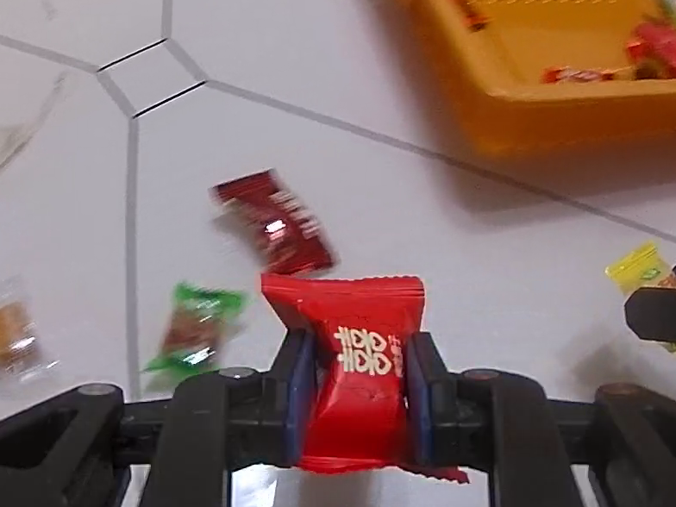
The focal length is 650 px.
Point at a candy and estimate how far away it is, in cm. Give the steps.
Position in the image: (290, 236)
Endpoints: (255, 239), (303, 205)
Size in the image = sqrt((303 - 255)^2 + (239 - 205)^2) = 59 px
Actual size ≈ 2.6 cm
Depth = focal length * actual size / size in the image = 650 * 2.6 / 59 = 28.6 cm
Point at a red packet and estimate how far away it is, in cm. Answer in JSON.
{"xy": [361, 322], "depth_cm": 15.5}
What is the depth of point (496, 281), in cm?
28.6
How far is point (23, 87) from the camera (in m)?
0.320
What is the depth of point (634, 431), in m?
0.079
